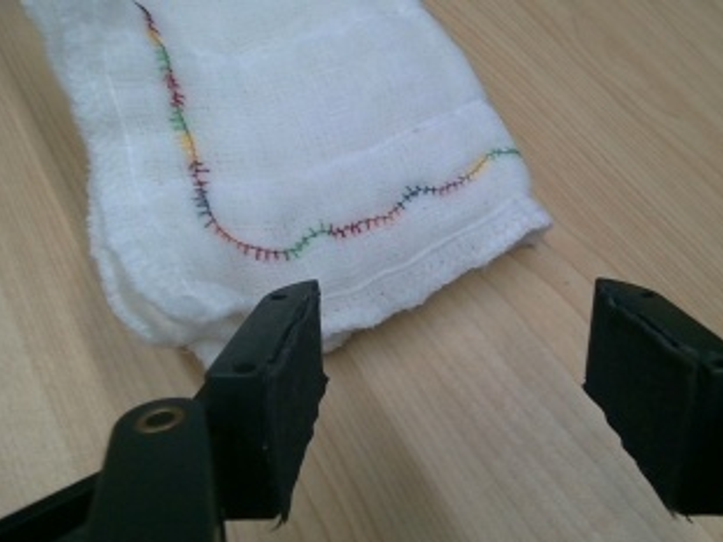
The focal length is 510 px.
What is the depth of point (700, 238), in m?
0.207
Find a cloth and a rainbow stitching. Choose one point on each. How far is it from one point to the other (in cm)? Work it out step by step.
Cloth: at (305, 157), depth ≈ 16.0 cm
Rainbow stitching: at (335, 231), depth ≈ 15.5 cm
Difference in the image plane ≈ 2.6 cm
Depth difference = 16.0 - 15.5 = 0.5 cm
Distance = √(difference in the image plane² + depth difference²) = √(2.6² + 0.5²) = 2.6 cm
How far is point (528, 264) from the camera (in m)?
0.185
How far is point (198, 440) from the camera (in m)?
0.063
